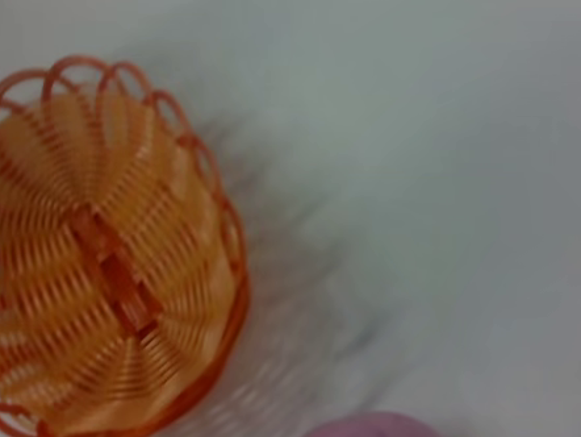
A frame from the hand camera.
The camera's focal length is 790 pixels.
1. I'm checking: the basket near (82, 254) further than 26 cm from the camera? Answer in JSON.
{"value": true}
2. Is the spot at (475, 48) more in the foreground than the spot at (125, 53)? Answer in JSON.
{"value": true}
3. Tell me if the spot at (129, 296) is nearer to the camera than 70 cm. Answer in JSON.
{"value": true}
